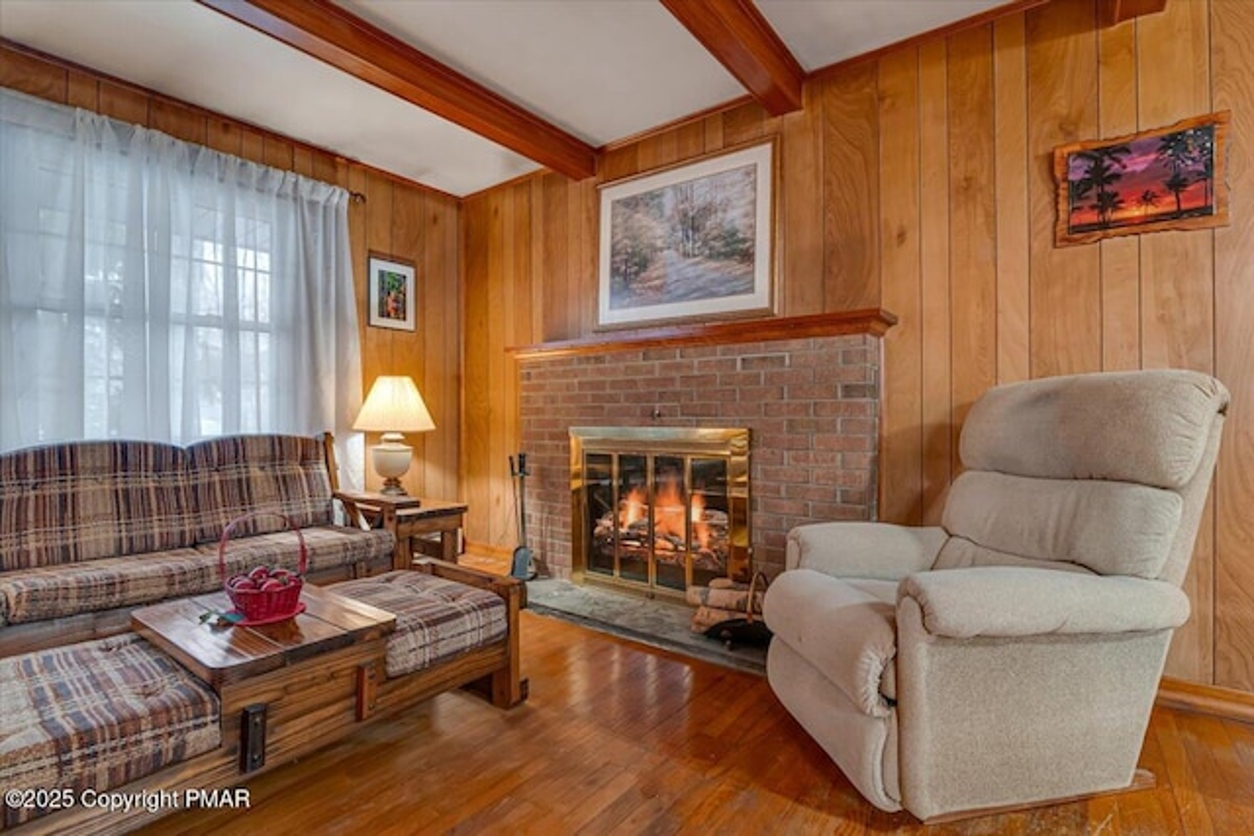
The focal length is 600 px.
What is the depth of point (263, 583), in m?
1.56
